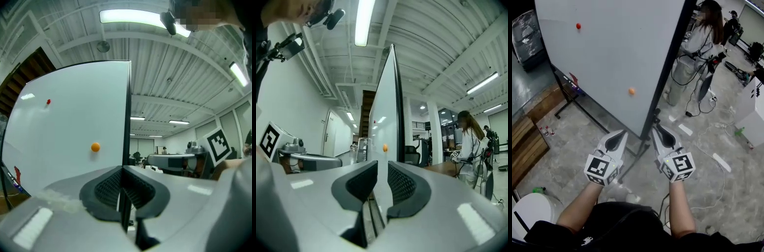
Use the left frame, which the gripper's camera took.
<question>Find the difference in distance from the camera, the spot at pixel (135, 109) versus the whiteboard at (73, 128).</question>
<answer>276.2 centimetres</answer>
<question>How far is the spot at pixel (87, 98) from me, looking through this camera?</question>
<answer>26.9 centimetres</answer>
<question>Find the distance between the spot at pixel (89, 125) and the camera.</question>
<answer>23.5 centimetres</answer>
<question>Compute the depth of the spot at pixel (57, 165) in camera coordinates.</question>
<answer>17.7 centimetres</answer>
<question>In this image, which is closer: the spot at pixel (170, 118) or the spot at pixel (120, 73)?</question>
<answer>the spot at pixel (120, 73)</answer>
